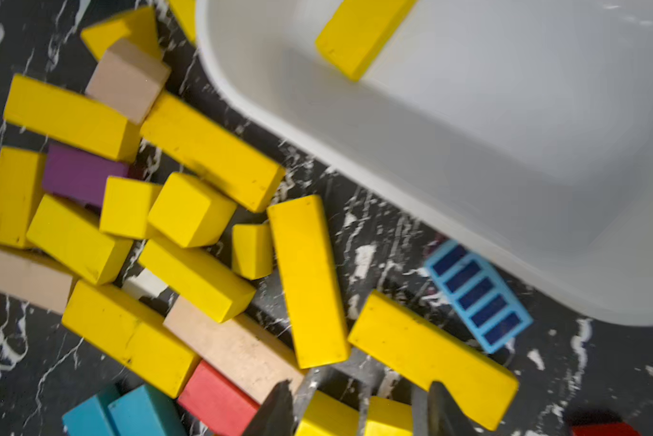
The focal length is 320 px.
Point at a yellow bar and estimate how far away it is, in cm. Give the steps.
Pixel: (391, 334)
Opposite edges: (360, 314), (508, 406)
Size in the image = √((508 - 360)² + (406 - 314)²) = 174 px
Actual size ≈ 9.1 cm
Distance = focal length × actual size / size in the image = 320 × 9.1 / 174 = 16.7 cm
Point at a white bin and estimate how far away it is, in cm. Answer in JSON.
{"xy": [588, 107], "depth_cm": 17.9}
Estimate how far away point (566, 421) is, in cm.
18.1
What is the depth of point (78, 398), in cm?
21.8
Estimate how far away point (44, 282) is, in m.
0.208
